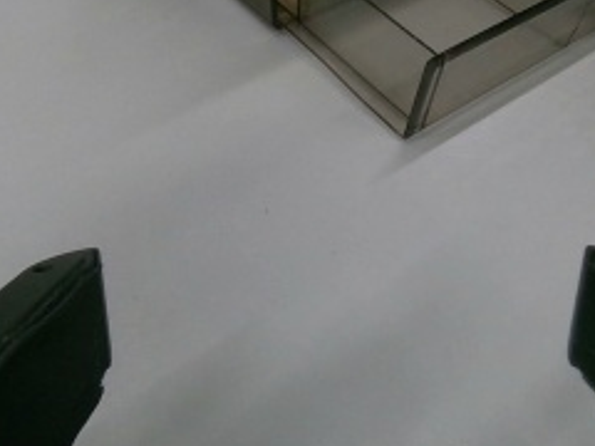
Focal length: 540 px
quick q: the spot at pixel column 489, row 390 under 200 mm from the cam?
yes
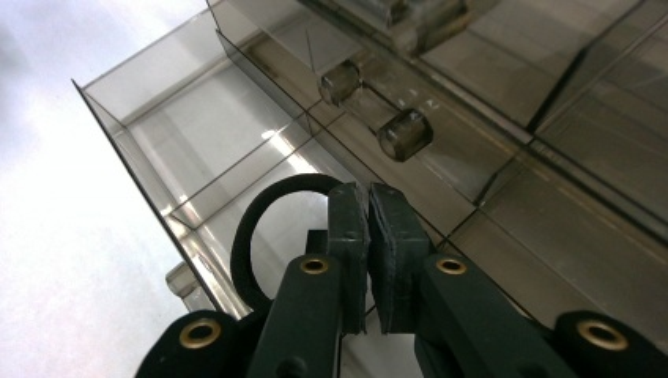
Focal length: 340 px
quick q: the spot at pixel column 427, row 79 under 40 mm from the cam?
no
